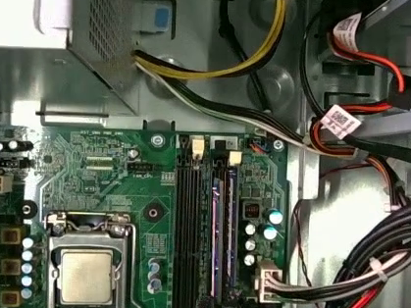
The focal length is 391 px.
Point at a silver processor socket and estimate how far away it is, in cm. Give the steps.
Location: (86, 277)
Edge pixels: (46, 270), (132, 274)
Size in pixels = √((132 − 46)² + (274 − 270)²) = 86 px
True size ≈ 5.0 cm
Distance from the camera = focal length × true size ÷ size in pixels = 391 × 5.0 ÷ 86 = 22.7 cm
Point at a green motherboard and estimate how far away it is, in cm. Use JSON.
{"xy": [93, 171], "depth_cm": 23.2}
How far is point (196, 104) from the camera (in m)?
0.226
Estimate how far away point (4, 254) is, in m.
0.229
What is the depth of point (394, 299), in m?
0.260
